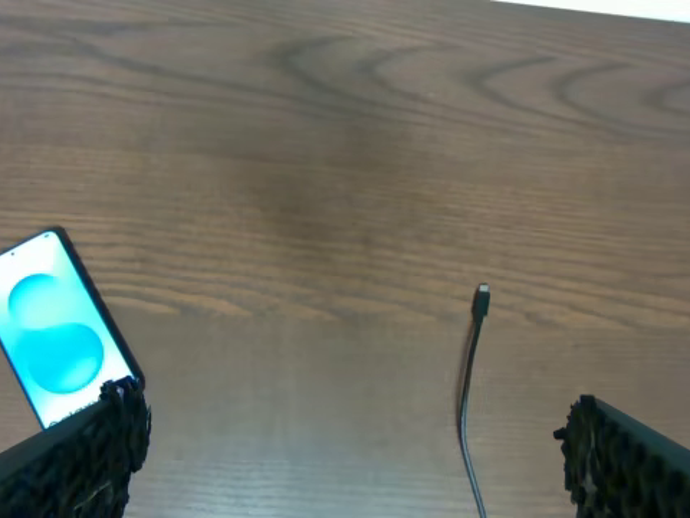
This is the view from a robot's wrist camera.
What is the forward (approach-axis) distance from the jaw tips to the phone at (x=53, y=325)? -> 23 centimeters
For alignment with the phone at (x=53, y=325), would you move the gripper left or right? -> left
